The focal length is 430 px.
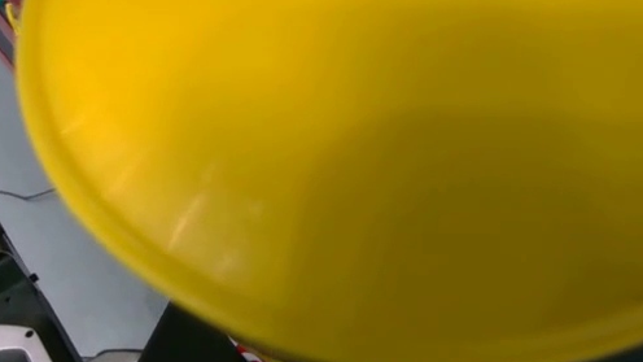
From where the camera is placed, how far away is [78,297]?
114.4 centimetres

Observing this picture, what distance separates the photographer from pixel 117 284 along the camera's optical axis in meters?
1.166

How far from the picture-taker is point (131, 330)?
3.585ft

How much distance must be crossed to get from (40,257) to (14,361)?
3.252 ft

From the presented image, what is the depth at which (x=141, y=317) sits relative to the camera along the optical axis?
1.114m

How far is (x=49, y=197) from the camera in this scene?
1.340 meters

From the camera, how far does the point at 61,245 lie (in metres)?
1.234

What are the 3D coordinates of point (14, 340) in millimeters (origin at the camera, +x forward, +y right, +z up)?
(396, -306, -159)

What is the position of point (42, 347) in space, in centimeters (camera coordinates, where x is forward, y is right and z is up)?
(39.7, -27.8, -16.5)

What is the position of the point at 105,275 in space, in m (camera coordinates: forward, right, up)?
(1.179, -0.625, -0.274)

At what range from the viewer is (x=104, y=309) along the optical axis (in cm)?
112.3

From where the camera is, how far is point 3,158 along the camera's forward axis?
1414 millimetres

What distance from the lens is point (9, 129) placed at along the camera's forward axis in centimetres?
148.3
